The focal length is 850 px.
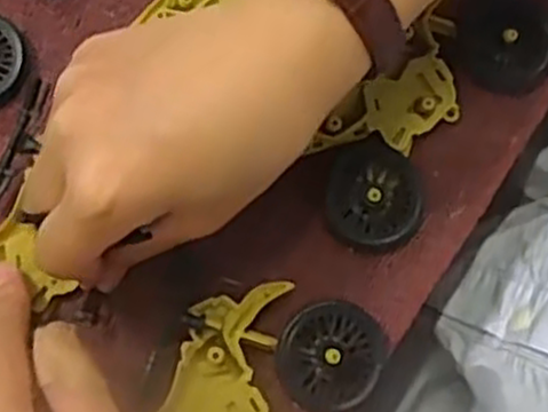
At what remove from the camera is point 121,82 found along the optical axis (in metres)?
0.253

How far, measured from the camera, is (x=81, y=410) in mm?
257

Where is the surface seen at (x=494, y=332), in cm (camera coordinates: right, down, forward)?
(8.9, 5.0, 35.6)

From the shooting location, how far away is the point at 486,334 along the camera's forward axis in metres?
0.358

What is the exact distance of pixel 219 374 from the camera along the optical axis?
305mm

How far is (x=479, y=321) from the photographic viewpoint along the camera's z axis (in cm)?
36.6

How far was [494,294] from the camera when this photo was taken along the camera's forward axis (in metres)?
0.367

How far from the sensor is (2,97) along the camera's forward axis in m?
0.322

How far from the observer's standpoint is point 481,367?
0.350 metres

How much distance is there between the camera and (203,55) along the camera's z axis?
0.256 m
